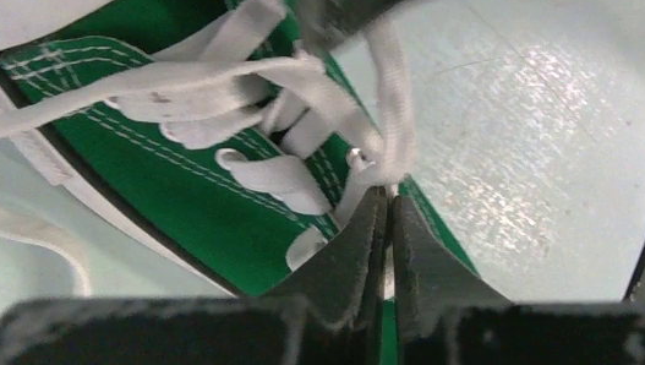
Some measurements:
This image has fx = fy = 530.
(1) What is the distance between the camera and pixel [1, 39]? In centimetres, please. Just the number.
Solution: 13.9
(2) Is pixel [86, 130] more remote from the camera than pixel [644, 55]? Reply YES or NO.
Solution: NO
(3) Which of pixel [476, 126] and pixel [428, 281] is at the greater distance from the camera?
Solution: pixel [476, 126]
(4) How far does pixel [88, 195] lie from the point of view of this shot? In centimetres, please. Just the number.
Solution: 17.4
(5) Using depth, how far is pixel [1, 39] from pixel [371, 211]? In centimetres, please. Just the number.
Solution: 10.0
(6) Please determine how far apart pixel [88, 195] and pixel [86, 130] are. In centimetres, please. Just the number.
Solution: 3.1
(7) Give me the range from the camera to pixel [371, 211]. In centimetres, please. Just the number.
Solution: 12.5
